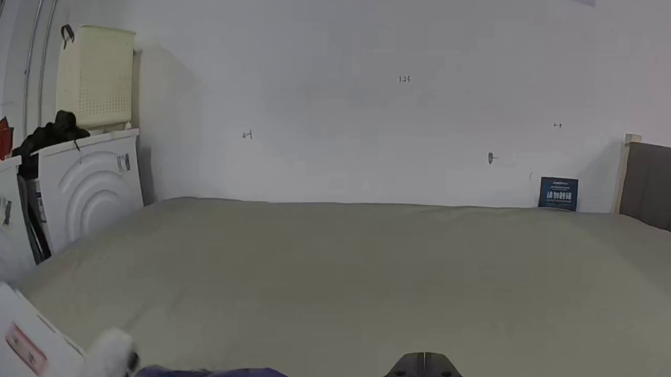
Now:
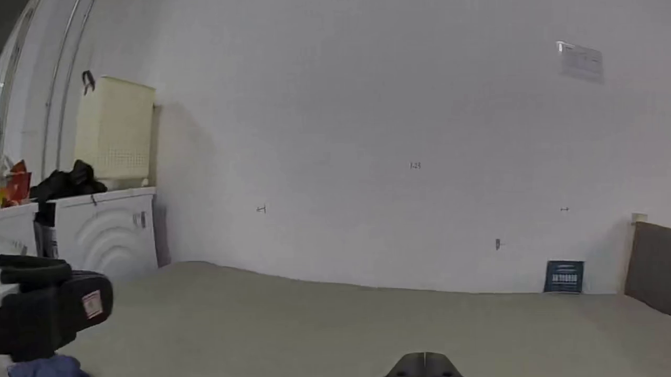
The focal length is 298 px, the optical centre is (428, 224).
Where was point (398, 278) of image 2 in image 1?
[388, 194]
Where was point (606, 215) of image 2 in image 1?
[599, 134]
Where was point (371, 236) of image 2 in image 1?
[360, 152]
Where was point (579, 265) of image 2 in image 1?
[574, 183]
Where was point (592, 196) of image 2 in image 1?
[585, 114]
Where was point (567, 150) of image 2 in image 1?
[559, 67]
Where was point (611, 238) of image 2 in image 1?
[605, 158]
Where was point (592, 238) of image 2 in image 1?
[585, 157]
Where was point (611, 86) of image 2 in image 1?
[604, 10]
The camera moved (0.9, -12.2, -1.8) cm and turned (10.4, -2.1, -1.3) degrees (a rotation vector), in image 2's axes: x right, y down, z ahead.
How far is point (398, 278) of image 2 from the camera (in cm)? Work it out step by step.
Same point in image 1: (388, 194)
Lens distortion: small
Without the rotation = (388, 194) rotated by (-10.4, 2.1, 1.3) degrees = (399, 247)
Parallax in y = 247 - 278 = -31 px
Pixels from centre = 247 - 224 = 23 px
Depth = (focal length * move down - pixels from centre * move ahead) / parallax = (298 * (-12.2) - 23 * (-1.8)) / (-31) = (-3635.6 - (-41.4)) / (-31) = -3594.2 / (-31) = 115.9 cm
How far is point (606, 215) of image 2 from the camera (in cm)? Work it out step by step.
Same point in image 1: (599, 134)
Lens distortion: too large to triangulate
Depth ~ 112.9 cm
